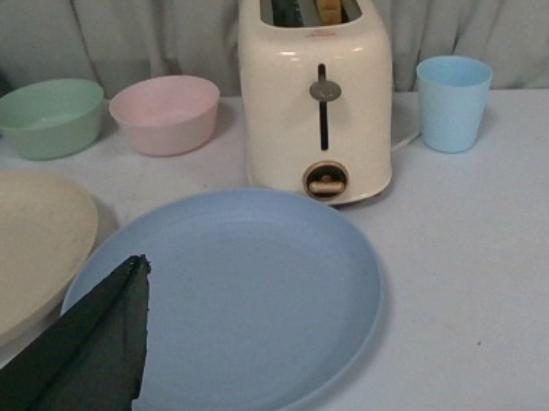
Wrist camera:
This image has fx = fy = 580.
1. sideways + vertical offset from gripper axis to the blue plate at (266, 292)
left: 1.8 in and down: 10.4 in
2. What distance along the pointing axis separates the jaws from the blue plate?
9.7 in
